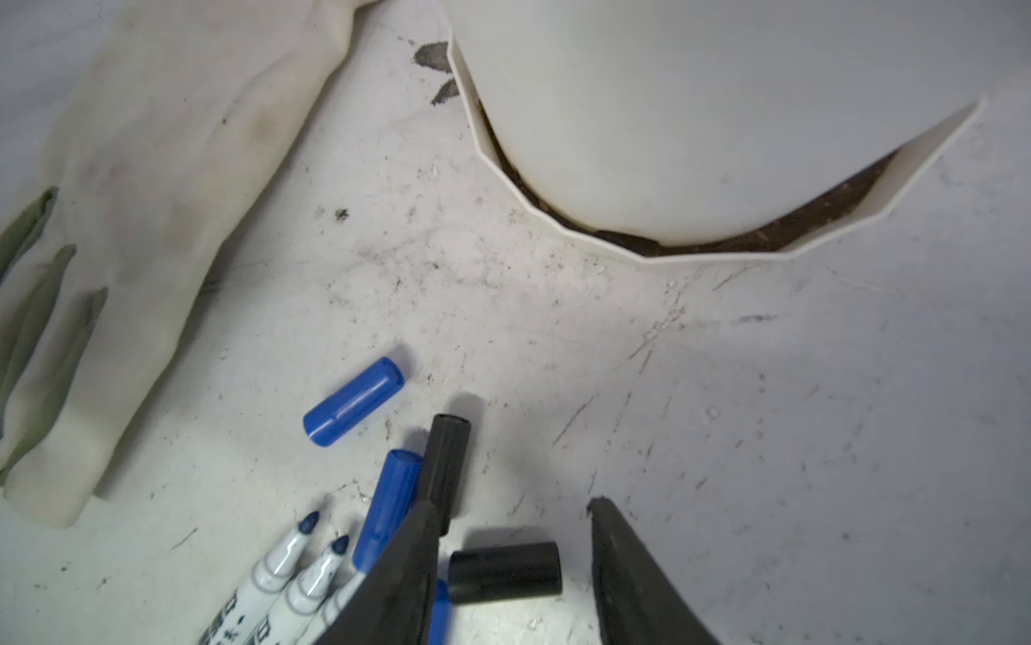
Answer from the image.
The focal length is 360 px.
To slide the beige glove at (180, 122) toward the blue cap at (377, 384), which way should I push it, right or left, from the camera's view?
Answer: Right.
To centre the beige glove at (180, 122) by trimming the frame, which side should I trim, left or right?
Answer: Right.
If y grows downward from the top of the photo, does the blue cap at (377, 384) have a bigger y than the beige glove at (180, 122)?
Answer: Yes.
